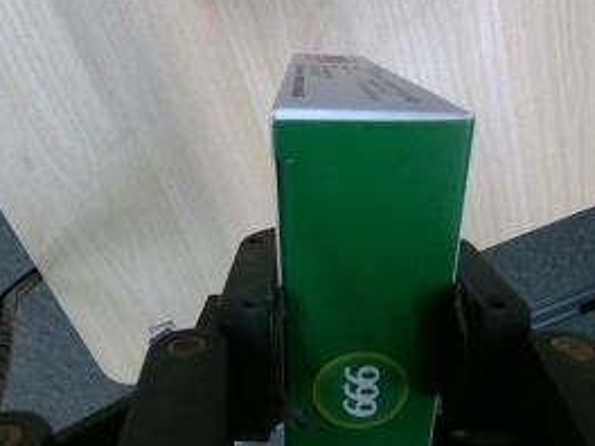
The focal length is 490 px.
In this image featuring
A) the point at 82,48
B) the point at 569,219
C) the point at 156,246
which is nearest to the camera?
the point at 82,48

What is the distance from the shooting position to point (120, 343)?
0.390m

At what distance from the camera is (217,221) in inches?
14.50

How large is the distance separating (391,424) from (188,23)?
298 millimetres

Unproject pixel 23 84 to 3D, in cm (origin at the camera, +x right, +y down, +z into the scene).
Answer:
(-17.4, -8.8, 31.7)

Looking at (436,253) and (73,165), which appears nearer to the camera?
(436,253)

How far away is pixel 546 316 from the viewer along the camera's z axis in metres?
1.260

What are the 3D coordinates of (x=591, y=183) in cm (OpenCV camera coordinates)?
(25.3, -3.4, 41.3)

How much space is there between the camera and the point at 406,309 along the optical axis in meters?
0.083

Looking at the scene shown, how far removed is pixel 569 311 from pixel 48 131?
1.325 metres

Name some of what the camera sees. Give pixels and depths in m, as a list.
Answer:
- carton [368, 273]: 0.081 m

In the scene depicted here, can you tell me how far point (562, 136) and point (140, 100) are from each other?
0.326 metres

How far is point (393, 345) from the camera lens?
0.279 feet

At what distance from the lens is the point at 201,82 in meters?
0.334

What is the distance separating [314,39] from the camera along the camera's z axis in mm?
337

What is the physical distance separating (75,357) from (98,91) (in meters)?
0.911

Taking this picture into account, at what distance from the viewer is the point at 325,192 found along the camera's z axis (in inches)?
2.98

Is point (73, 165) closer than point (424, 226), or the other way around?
point (424, 226)
